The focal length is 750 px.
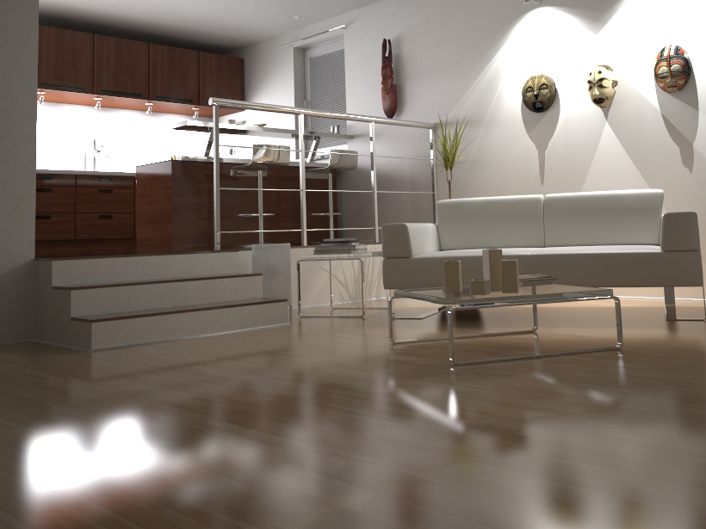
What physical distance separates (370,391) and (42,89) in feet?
19.7

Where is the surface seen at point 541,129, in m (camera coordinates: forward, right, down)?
(5.87, 1.50, -1.07)

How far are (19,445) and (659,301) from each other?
13.8 feet

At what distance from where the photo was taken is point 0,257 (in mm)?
4233

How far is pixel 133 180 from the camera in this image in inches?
312

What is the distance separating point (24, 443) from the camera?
6.94 ft

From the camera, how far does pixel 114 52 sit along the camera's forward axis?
772 cm

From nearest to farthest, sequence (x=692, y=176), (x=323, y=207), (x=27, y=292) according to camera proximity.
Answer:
(x=27, y=292) < (x=692, y=176) < (x=323, y=207)

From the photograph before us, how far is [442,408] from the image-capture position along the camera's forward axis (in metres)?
2.31

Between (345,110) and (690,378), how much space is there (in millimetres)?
5675

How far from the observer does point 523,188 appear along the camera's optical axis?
6037mm

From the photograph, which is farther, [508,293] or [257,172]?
[257,172]

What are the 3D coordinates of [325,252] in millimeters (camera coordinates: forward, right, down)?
(5027, -183, -85)

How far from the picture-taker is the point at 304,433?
2.08 meters

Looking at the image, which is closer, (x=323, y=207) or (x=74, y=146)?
(x=323, y=207)

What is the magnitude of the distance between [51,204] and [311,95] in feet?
9.42

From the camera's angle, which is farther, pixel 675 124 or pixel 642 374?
pixel 675 124

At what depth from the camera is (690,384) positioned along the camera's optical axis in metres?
2.48

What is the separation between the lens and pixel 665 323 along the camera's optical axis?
3.97m

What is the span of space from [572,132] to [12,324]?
4036 mm

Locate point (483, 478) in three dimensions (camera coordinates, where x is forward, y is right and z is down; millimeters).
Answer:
(1656, 274, 441)

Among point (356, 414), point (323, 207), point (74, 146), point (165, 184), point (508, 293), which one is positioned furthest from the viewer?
point (74, 146)

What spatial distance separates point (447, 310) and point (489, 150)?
1.78 m
